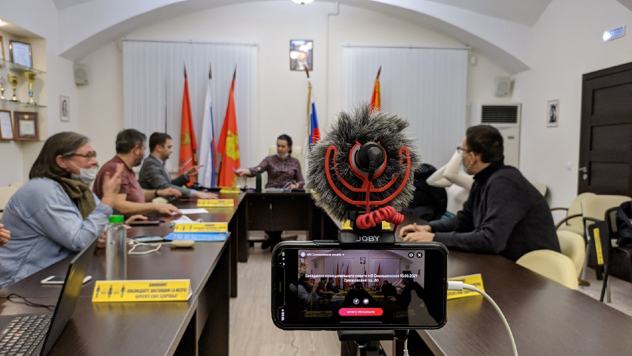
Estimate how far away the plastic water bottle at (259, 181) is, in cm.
471.5
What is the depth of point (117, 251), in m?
1.343
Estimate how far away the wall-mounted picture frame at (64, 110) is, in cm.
532.4
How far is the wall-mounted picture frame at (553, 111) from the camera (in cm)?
515.6
